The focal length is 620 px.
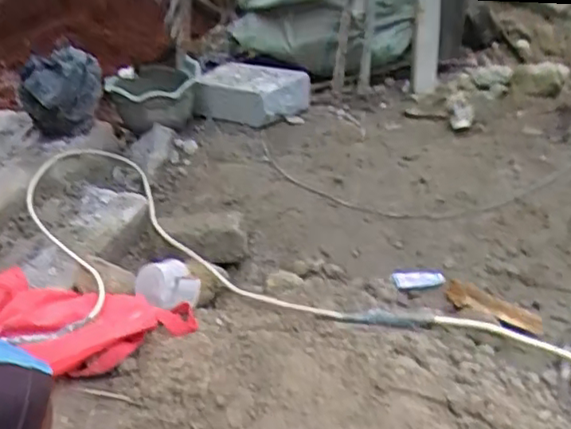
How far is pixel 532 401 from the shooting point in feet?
2.923

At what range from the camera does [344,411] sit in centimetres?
86.3

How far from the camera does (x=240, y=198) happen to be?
1.306 m

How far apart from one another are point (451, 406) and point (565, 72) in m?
0.948

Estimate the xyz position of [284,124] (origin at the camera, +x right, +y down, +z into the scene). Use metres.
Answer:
(-0.003, -0.227, 1.568)

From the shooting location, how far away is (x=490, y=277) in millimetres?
1154

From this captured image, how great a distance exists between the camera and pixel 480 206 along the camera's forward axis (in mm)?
1330

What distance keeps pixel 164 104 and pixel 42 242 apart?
465 millimetres

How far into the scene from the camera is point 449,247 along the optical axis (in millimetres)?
1163

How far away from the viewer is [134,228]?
128.2 centimetres

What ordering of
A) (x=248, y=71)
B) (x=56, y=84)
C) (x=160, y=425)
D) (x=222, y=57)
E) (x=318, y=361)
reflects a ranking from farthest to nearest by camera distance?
(x=222, y=57) > (x=248, y=71) > (x=56, y=84) > (x=318, y=361) > (x=160, y=425)

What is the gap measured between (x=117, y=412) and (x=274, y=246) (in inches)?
20.24

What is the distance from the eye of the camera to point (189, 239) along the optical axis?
122.9 cm

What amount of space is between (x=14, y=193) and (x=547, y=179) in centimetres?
111.6

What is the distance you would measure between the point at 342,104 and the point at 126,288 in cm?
80.8

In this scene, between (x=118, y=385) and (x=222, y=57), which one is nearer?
(x=118, y=385)

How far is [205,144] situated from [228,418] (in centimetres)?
79.4

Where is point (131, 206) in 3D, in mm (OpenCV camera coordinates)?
(-332, -18, 1318)

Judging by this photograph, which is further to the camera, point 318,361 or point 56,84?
point 56,84

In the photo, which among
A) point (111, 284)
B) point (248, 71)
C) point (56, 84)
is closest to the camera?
point (111, 284)

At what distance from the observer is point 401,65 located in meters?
1.742

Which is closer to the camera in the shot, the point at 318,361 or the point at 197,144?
the point at 318,361

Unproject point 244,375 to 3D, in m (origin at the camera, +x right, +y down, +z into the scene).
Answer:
(-0.066, 0.253, 0.972)
